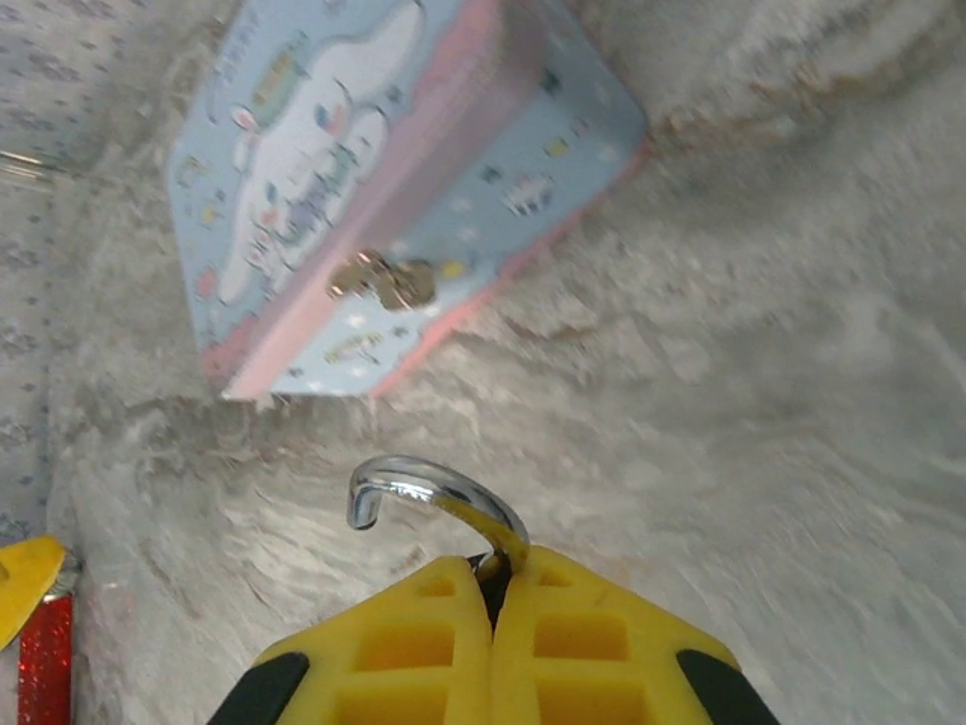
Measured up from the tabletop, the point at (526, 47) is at 6.5 centimetres.
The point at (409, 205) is 6.4 centimetres above the tabletop.
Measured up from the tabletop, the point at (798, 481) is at 0.0 centimetres.
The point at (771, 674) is 0.0 centimetres above the tabletop.
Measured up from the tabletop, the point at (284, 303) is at 7.4 centimetres.
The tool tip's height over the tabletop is 9.8 centimetres.
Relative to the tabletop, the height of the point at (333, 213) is 7.4 centimetres.
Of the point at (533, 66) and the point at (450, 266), the point at (450, 266) is lower.
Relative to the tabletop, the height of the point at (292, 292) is 7.4 centimetres.
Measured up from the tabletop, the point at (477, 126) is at 6.4 centimetres.
